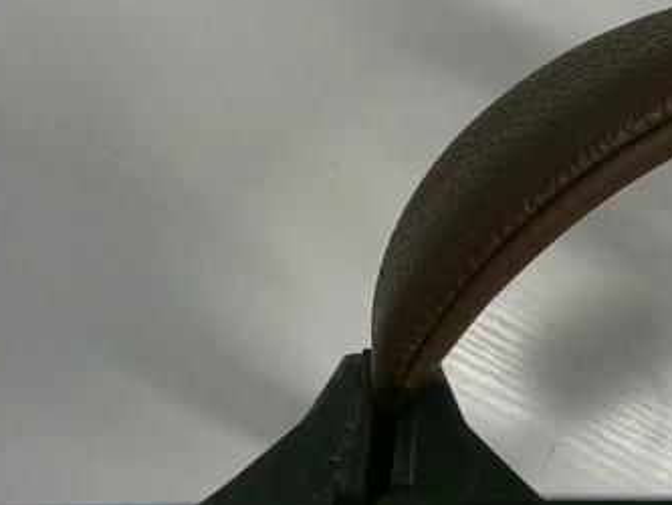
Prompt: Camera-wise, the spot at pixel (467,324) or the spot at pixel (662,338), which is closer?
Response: spot at pixel (467,324)

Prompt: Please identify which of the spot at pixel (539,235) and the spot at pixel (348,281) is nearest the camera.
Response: spot at pixel (539,235)

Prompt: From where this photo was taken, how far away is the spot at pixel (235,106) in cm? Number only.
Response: 25.7

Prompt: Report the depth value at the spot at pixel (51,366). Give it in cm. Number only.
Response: 25.6

